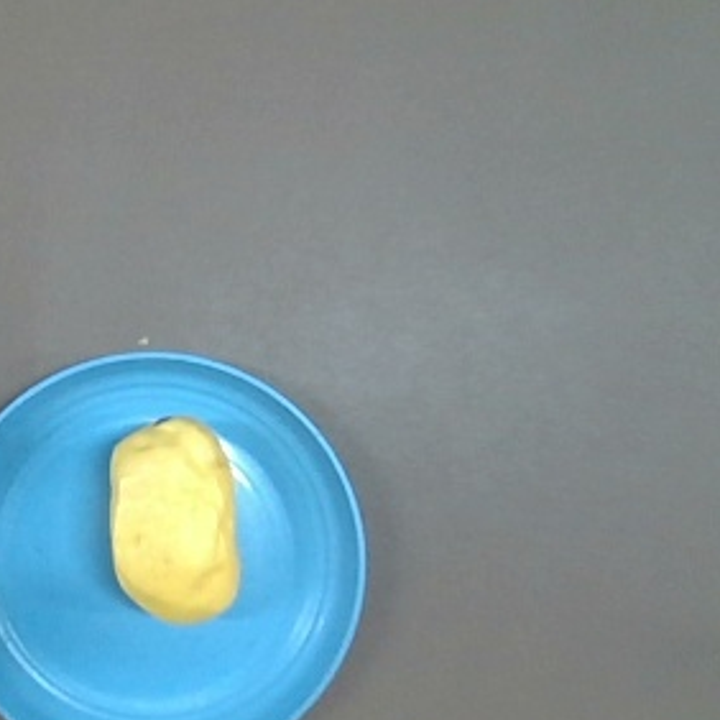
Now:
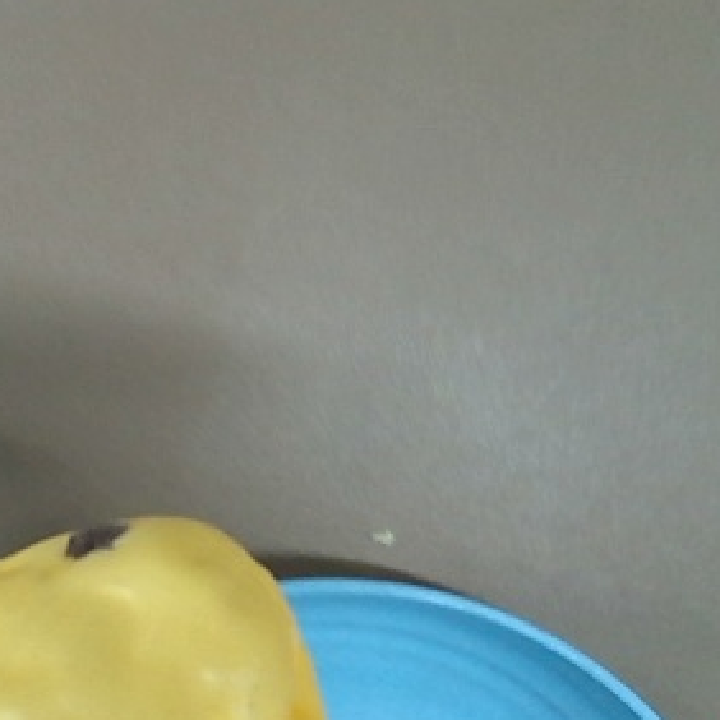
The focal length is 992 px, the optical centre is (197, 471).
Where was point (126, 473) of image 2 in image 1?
[13, 327]
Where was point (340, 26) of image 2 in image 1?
[76, 84]
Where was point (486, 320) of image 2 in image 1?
[176, 216]
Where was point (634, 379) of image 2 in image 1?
[256, 232]
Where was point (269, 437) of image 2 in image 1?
[81, 295]
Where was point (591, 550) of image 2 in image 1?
[252, 322]
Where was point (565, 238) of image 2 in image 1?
[207, 169]
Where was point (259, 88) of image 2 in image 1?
[41, 122]
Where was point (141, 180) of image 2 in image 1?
out of view
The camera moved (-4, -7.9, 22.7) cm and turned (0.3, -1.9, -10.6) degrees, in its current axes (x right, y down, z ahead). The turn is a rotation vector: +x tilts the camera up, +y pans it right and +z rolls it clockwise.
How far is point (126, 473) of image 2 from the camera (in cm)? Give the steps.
Match in image 1: (13, 327)
Lens distortion: small
With the camera's turn undone = (13, 327) rotated by (-0.3, 1.9, 10.6) degrees = (76, 305)
Parallax in y = 305 - 473 = -168 px
Pixels from centre = 305 - 471 = -166 px
Depth = (focal length × move down - pixels from centre × move ahead) / parallax = (992 × (-7.9) - (-166) × 22.7) / (-168) = (-7836.8 - (-3768.2)) / (-168) = -4068.6 / (-168) = 24.2 cm
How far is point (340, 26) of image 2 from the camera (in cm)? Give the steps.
Match in image 1: (76, 84)
Lens distortion: small
With the camera's turn undone = (76, 84) rotated by (-0.3, 1.9, 10.6) degrees = (182, 78)
Parallax in x = 182 - 340 = -158 px
Pixels from centre = 182 - 197 = -15 px
Depth = (focal length × move right - pixels from centre × move ahead) / parallax = (992 × (-4) - (-15) × 22.7) / (-158) = (-3968 - (-340.5)) / (-158) = -3627.5 / (-158) = 23.0 cm
